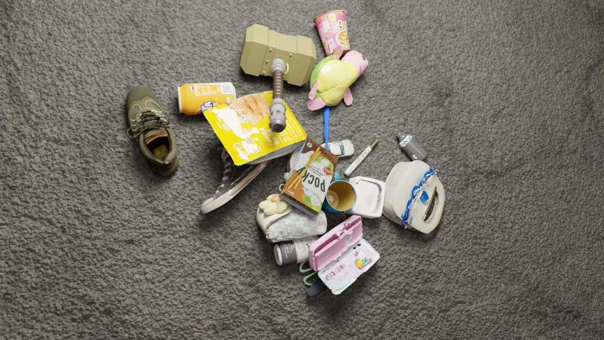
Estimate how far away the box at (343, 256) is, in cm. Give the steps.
Opposite edges: (307, 294), (370, 244)
True size ≈ 21.1 cm
Size in the image = √((370 − 307)² + (294 − 244)²) = 80 px
Focal length ≈ 430 px
Distance from the camera = focal length × true size / size in the image = 430 × 21.1 / 80 = 113.4 cm
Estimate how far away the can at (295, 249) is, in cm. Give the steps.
Opposite edges: (274, 246), (317, 239)
True size ≈ 11.4 cm
Size in the image = √((317 − 274)² + (246 − 239)²) = 44 px
Distance from the camera = focal length × true size / size in the image = 430 × 11.4 / 44 = 111.4 cm
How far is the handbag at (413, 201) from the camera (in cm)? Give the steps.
Opposite edges: (416, 160), (416, 230)
True size ≈ 20.1 cm
Size in the image = 230 − 160 = 70 px
Distance from the camera = focal length × true size / size in the image = 430 × 20.1 / 70 = 123.5 cm
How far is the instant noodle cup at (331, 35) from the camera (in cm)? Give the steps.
Opposite edges: (335, 10), (345, 51)
True size ≈ 12.1 cm
Size in the image = √((345 − 335)² + (51 − 10)²) = 42 px
Distance from the camera = focal length × true size / size in the image = 430 × 12.1 / 42 = 123.9 cm
